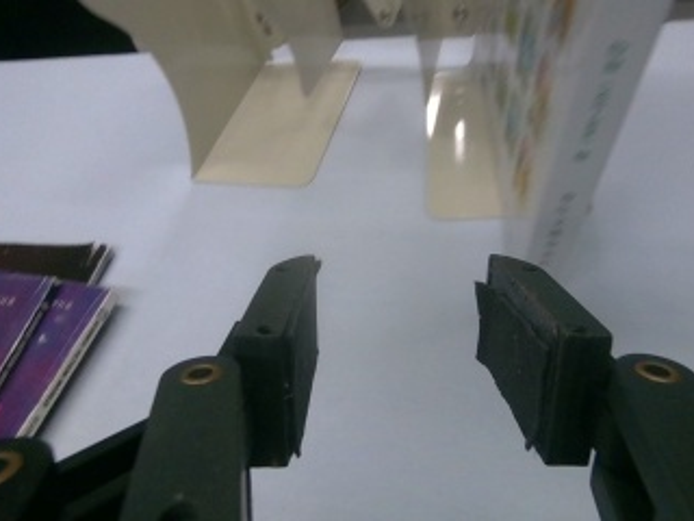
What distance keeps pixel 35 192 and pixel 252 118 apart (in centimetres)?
16.9

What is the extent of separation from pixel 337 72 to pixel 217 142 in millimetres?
106

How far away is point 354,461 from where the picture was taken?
0.634 feet

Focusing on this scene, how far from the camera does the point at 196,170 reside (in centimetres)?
32.2

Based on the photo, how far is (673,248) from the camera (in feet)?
0.730

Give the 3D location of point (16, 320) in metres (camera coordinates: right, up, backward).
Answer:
(-0.174, -0.032, -0.252)

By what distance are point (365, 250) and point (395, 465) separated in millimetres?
112

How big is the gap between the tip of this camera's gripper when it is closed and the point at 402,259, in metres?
0.139

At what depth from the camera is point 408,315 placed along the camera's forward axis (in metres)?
0.229

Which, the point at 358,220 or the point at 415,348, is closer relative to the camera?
the point at 415,348

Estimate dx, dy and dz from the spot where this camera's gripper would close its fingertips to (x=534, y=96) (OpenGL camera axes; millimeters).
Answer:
(61, 70, -67)

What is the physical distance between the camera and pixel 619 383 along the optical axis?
0.065 m

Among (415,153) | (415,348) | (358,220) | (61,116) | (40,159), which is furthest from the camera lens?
(61,116)

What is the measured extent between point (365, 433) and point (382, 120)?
21.0 cm

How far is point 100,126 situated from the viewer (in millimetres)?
388

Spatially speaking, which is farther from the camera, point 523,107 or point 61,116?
point 61,116

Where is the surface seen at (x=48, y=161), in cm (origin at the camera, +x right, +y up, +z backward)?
(-23.2, 7.7, -37.2)

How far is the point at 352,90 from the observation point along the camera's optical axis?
1.146ft

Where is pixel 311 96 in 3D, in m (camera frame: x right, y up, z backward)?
(-0.026, 0.121, -0.351)

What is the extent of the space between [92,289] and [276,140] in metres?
0.151

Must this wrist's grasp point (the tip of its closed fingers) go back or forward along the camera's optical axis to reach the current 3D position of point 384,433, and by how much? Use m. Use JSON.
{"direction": "forward", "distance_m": 0.085}

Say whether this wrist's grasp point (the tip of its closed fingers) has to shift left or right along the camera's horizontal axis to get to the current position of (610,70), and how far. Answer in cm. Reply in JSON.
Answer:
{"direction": "right", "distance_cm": 5.9}

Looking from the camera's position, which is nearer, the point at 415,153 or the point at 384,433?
the point at 384,433

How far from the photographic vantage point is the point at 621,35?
117 mm

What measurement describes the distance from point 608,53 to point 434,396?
143mm

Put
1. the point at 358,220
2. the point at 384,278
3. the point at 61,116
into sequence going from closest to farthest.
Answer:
the point at 384,278 < the point at 358,220 < the point at 61,116

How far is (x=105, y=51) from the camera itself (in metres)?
1.472
